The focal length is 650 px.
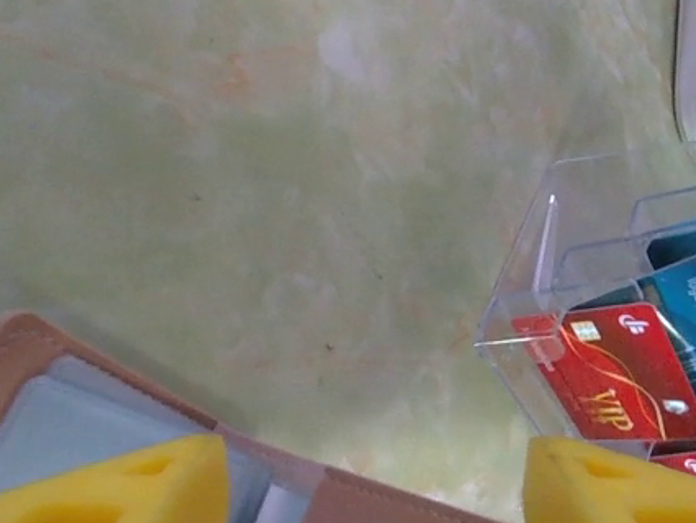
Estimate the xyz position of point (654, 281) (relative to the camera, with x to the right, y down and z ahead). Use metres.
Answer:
(0.112, 0.007, 0.231)

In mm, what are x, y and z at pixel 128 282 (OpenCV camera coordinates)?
(-49, 5, 146)

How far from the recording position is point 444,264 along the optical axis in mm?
230

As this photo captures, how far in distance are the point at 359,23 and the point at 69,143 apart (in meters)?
0.104

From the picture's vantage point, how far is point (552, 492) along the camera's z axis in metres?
0.080

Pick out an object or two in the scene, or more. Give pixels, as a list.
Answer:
- clear box [549, 245]

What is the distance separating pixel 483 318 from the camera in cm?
24.5

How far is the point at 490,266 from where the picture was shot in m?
0.251

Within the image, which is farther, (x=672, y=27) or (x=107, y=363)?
(x=672, y=27)

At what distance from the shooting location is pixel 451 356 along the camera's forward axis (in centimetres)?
23.0

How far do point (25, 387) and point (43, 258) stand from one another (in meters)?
0.026

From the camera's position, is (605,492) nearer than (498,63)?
Yes

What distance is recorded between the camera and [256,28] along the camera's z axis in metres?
0.173

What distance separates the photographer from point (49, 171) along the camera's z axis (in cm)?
13.4

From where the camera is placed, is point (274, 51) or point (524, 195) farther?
point (524, 195)

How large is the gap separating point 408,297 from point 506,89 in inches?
4.27

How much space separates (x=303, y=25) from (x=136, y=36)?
0.178 ft

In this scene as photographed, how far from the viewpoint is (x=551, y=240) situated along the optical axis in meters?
0.263
